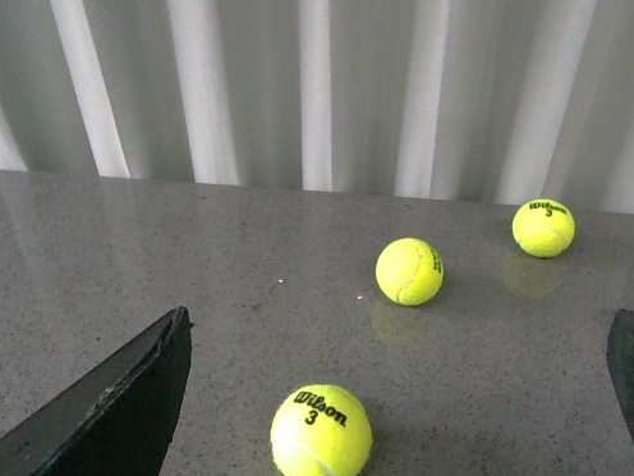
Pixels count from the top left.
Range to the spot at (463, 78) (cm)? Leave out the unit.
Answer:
60.5
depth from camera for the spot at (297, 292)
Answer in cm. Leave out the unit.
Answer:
53.0
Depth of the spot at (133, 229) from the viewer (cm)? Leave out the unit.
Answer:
62.9
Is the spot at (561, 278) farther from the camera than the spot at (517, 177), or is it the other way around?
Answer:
spot at (517, 177)
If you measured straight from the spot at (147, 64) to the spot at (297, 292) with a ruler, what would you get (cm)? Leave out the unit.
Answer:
37.3
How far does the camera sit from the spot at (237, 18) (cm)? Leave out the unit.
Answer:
60.6
